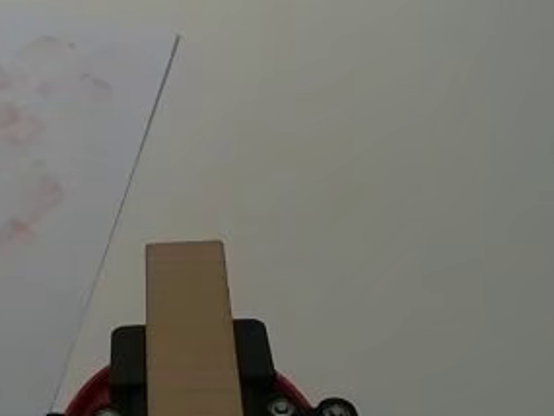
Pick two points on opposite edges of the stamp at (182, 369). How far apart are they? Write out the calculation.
Real size ≈ 1.9 cm
Endpoints: (145, 370), (239, 368)
Size in pixels = √((239 − 145)² + (370 − 368)²) = 94 px
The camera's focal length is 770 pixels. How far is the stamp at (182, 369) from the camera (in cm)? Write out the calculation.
Distance = focal length × real size / size in pixels = 770 × 1.9 / 94 = 15.6 cm
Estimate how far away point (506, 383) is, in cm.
20.0
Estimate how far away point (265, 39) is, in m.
0.311
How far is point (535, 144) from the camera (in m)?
0.275
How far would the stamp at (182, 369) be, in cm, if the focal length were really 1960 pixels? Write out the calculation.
Distance = focal length × real size / size in pixels = 1960 × 1.9 / 94 = 39.6 cm
